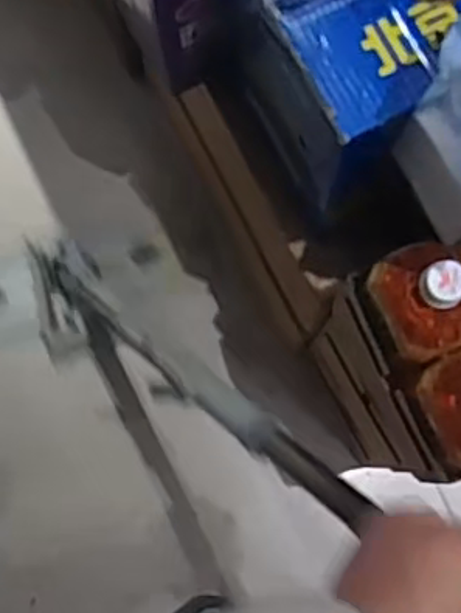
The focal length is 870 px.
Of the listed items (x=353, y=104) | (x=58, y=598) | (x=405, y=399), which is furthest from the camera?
(x=58, y=598)

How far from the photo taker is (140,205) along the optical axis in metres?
1.23

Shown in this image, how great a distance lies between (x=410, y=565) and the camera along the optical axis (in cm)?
45.7

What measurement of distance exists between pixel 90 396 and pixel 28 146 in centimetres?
37.3

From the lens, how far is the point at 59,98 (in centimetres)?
131.0

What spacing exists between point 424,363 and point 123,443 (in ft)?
2.12

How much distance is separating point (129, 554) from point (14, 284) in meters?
0.41

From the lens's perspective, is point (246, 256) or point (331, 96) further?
point (246, 256)

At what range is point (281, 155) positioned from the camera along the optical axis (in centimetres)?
81.2

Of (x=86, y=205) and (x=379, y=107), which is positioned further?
(x=86, y=205)

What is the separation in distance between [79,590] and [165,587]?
11.9cm

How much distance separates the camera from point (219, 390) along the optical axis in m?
0.77

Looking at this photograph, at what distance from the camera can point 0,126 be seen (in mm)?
1280

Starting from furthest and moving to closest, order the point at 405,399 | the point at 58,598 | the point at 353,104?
1. the point at 58,598
2. the point at 405,399
3. the point at 353,104

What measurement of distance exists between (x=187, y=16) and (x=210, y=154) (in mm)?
460

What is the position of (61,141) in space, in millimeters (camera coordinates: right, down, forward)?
(-242, -234, 1268)

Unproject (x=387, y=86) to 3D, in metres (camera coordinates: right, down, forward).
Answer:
(0.111, -0.155, 0.631)

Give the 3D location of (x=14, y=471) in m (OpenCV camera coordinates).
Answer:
(-0.304, 0.232, 1.213)

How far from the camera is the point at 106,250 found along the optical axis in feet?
4.04

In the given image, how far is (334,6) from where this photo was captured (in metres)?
0.64

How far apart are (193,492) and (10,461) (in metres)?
0.26

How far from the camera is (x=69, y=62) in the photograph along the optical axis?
129.7 centimetres

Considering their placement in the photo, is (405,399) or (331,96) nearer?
(331,96)
